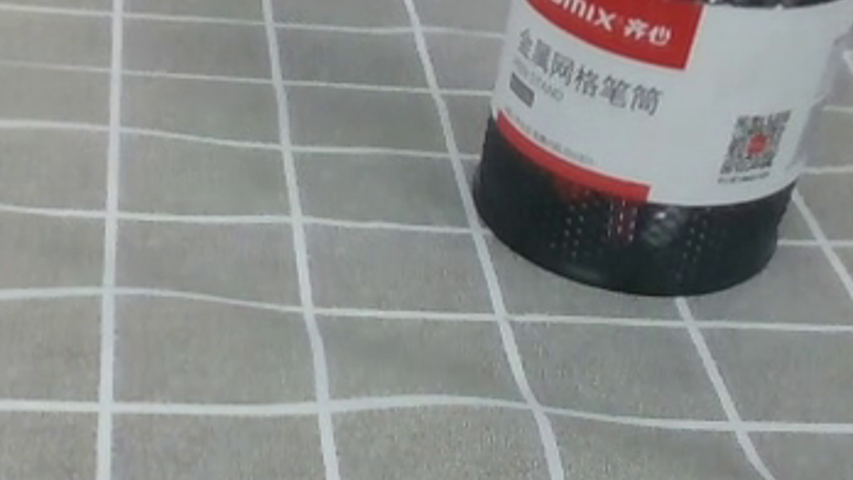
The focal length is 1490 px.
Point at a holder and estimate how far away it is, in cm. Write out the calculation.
Position in the image: (660, 101)
Opposite edges: (508, 24), (832, 75)
Apparent span = √((832 − 508)² + (75 − 24)²) = 328 px
True span ≈ 7.4 cm
Distance from the camera = focal length × true span ÷ apparent span = 1490 × 7.4 ÷ 328 = 33.6 cm
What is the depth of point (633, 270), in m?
0.36
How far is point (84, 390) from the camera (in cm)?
32.4
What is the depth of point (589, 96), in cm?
33.8
